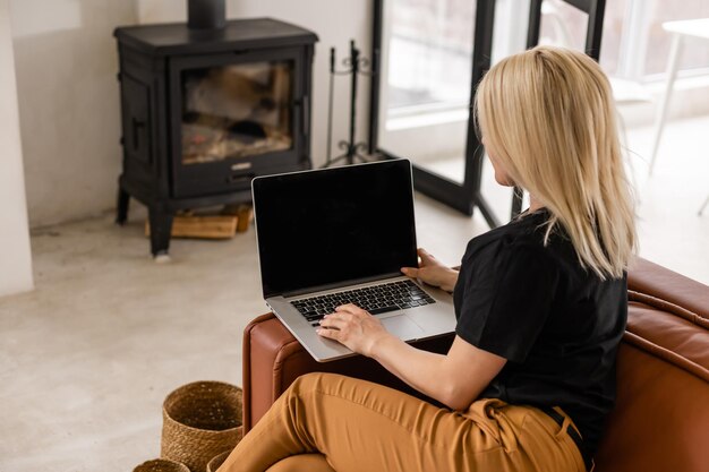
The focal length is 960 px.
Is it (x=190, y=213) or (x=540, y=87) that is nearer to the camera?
(x=540, y=87)

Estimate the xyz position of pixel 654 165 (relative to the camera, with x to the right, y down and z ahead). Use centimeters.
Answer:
(101, -24, 323)

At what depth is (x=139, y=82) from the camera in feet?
11.6

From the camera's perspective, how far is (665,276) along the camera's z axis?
196 cm

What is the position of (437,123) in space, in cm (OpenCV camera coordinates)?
(38, -51, 438)

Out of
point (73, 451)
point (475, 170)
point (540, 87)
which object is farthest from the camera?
point (475, 170)

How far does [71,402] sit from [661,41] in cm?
211

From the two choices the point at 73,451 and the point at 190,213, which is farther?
the point at 190,213

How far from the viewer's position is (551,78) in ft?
5.04

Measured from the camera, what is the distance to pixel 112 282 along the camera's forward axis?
3.43m

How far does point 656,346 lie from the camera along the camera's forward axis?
67.4 inches

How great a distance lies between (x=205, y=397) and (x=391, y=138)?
96.2 inches

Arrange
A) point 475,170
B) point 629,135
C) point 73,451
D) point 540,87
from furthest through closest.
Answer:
point 475,170 → point 629,135 → point 73,451 → point 540,87

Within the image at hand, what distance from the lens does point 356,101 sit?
14.7ft

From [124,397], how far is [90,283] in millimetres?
810

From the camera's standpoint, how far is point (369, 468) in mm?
1609

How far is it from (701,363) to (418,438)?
512 mm

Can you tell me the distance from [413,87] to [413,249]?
8.46ft

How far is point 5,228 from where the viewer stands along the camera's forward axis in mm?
3184

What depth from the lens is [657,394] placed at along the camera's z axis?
1663 millimetres

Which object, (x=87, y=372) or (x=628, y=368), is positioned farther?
(x=87, y=372)

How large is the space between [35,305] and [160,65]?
94cm

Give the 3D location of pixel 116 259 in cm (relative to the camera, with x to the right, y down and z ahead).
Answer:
(-90, 9, 362)
